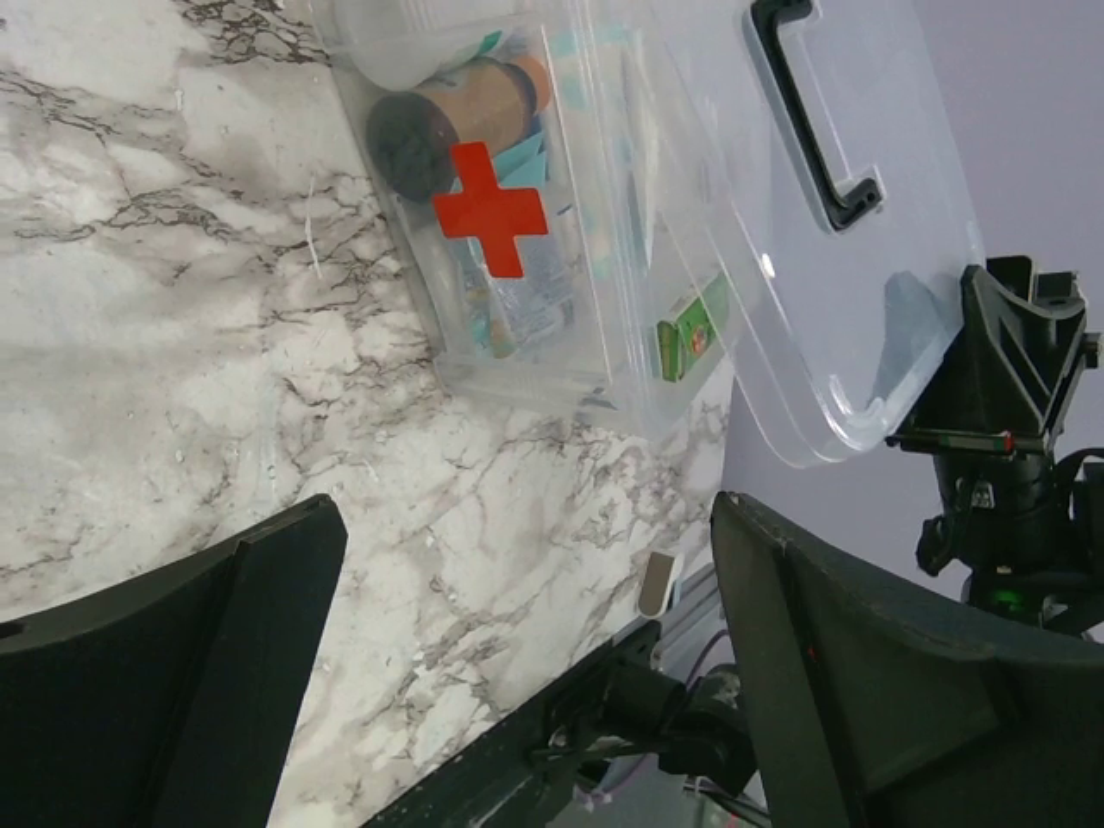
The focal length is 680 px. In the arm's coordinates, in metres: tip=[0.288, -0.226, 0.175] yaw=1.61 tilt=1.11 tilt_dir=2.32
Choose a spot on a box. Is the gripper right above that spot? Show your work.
Box: pixel (639, 190)
Spot straight below the gripper: (148, 414)
Error right in the picture ≈ 0.113 m
Error up in the picture ≈ 0.075 m
Picture right, in the arm's axes = (cos(yaw), sin(yaw)) = (cos(1.61), sin(1.61)) = (-0.039, 0.999)
Picture up, in the arm's axes = (-sin(yaw), cos(yaw)) = (-0.999, -0.039)
Move = error right × picture right + error up × picture up = 0.113 × (-0.039, 0.999) + 0.075 × (-0.999, -0.039) = (-0.079, 0.110) m
Target = tip + move = (0.288, -0.226) + (-0.079, 0.110) = (0.209, -0.116) m
Distance to move = √((-0.079)² + 0.110²) = 0.135 m
Lined up (within 0.02 m)? 0.135 ≥ 0.02, so no
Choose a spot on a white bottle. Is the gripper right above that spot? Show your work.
White bottle: pixel (401, 43)
Spot straight below the gripper: (148, 414)
Error right in the picture ≈ 0.090 m
Error up in the picture ≈ 0.131 m
Picture right, in the arm's axes = (cos(yaw), sin(yaw)) = (cos(1.61), sin(1.61)) = (-0.039, 0.999)
Picture up, in the arm's axes = (-sin(yaw), cos(yaw)) = (-0.999, -0.039)
Move = error right × picture right + error up × picture up = 0.090 × (-0.039, 0.999) + 0.131 × (-0.999, -0.039) = (-0.134, 0.085) m
Target = tip + move = (0.288, -0.226) + (-0.134, 0.085) = (0.154, -0.141) m
Distance to move = √((-0.134)² + 0.085²) = 0.159 m
Lined up (within 0.02 m)? 0.159 ≥ 0.02, so no
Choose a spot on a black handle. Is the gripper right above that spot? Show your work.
Black handle: pixel (846, 207)
Spot straight below the gripper: (148, 414)
Error right in the picture ≈ 0.155 m
Error up in the picture ≈ 0.069 m
Picture right, in the arm's axes = (cos(yaw), sin(yaw)) = (cos(1.61), sin(1.61)) = (-0.039, 0.999)
Picture up, in the arm's axes = (-sin(yaw), cos(yaw)) = (-0.999, -0.039)
Move = error right × picture right + error up × picture up = 0.155 × (-0.039, 0.999) + 0.069 × (-0.999, -0.039) = (-0.075, 0.152) m
Target = tip + move = (0.288, -0.226) + (-0.075, 0.152) = (0.213, -0.074) m
Distance to move = √((-0.075)² + 0.152²) = 0.169 m
Lined up (within 0.02 m)? 0.169 ≥ 0.02, so no
